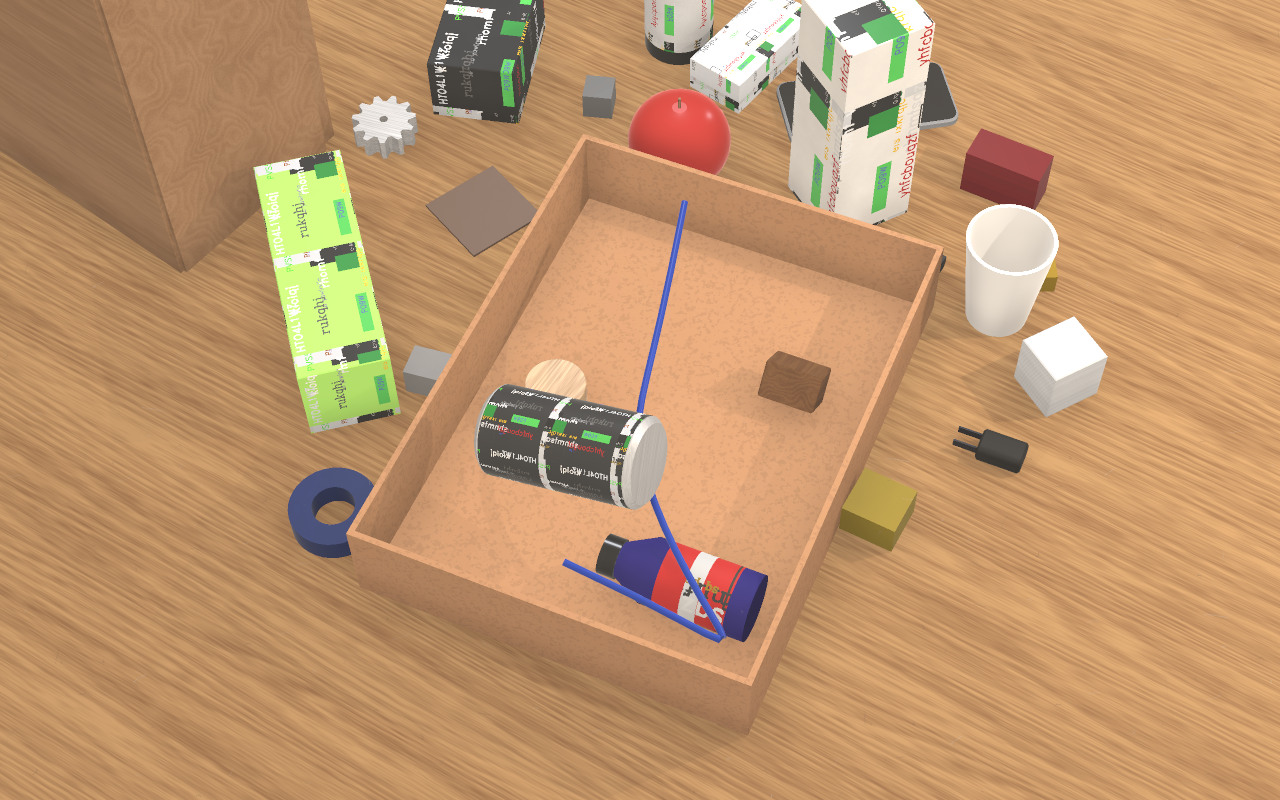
The distance between the lens and the point at <408, 70> is 1.7 m.
The segment joining the tile at <483, 211> and the gear at <384, 126> has a length of 0.1 m.
Weighing the can at <571, 446> against the tile at <483, 211> for camera distance, the nearer is the can.
Looking through the camera, the point at <993, 60> is about 1.7 m away.
The distance between the camera and the gear at <384, 126> comes out to 1.7 m.
Between the point at <311, 0> and the point at <653, 618>, the one more in the foreground is the point at <653, 618>.
